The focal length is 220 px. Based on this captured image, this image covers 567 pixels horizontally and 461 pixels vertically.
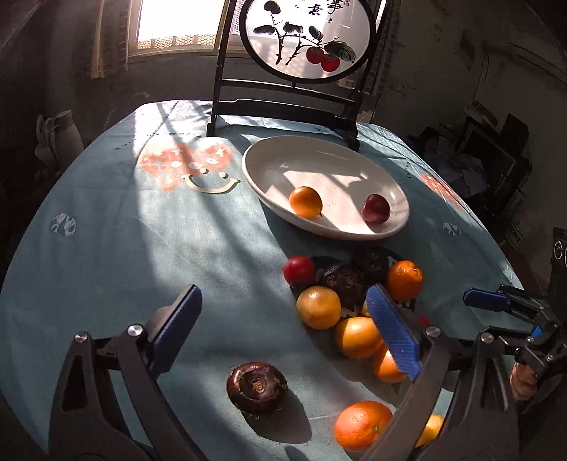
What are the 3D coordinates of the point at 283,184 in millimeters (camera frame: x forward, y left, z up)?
(303, 0, 56)

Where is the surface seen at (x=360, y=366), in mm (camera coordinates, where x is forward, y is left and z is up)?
(149, -65, -121)

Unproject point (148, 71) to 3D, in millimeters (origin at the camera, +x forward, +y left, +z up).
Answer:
(695, 648, 736)

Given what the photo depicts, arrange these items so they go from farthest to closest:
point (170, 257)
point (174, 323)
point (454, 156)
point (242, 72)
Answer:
point (454, 156) → point (242, 72) → point (170, 257) → point (174, 323)

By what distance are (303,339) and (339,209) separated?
0.598 feet

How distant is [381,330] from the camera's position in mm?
92

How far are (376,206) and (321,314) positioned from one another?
0.540 feet

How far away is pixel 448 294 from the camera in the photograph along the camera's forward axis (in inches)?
8.68

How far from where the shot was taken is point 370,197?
10.41 inches

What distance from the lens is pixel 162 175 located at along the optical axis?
0.858ft

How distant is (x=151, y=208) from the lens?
0.22 meters

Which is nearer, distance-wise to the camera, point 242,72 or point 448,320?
point 448,320

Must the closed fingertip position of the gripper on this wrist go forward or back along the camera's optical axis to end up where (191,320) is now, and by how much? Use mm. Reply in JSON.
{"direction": "back", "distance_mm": 35}

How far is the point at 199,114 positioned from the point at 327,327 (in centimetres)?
54.5

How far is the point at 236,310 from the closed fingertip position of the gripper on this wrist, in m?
0.07

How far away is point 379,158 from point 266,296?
450 millimetres

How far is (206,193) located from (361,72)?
483 millimetres

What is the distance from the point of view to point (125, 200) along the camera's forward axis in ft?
0.70

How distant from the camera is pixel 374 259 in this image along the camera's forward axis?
0.21 meters

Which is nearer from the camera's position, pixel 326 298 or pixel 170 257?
pixel 326 298

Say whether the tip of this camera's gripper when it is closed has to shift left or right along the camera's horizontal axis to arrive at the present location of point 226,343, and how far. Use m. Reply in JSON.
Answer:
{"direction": "left", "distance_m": 0.044}

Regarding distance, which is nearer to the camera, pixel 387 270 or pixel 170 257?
pixel 170 257

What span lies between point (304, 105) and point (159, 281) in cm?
110.7

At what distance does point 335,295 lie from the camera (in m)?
0.17

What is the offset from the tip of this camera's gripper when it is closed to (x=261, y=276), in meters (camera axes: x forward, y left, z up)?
(0.067, 0.020, -0.013)

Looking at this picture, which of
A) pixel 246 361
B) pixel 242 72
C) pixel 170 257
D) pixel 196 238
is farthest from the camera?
pixel 242 72

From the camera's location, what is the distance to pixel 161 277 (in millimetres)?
169
